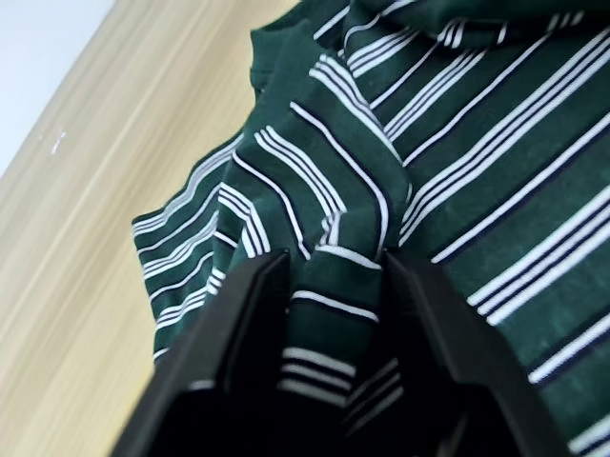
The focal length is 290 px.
How much distance lies between the surface at (297, 130) and the surface at (108, 203), point to point (centimetres)? Return JSON.
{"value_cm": 20.8}
What's the depth of the surface at (557, 148) in this frame (centimetres)? Return JSON.
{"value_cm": 8.8}
Given 7 cm, is the surface at (341, 84) nearer the camera than that? Return JSON.
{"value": false}
I want to know how far the surface at (376, 40) is from the surface at (418, 323). (Unit: centimetres) Return JSON.
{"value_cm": 13.1}
is the camera less than 3.5 cm away from the surface at (582, 96)
Return JSON.
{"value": false}
Which is further into the scene, the surface at (418, 323) or the surface at (297, 130)? Return JSON.
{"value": "surface at (297, 130)"}
I'd like to know which is nearer the camera: the surface at (108, 203) or the surface at (376, 40). Return JSON.
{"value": "surface at (376, 40)"}
Between the surface at (341, 84) and the surface at (582, 96), what's the distance (centimetres)? Return JSON.
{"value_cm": 8.7}
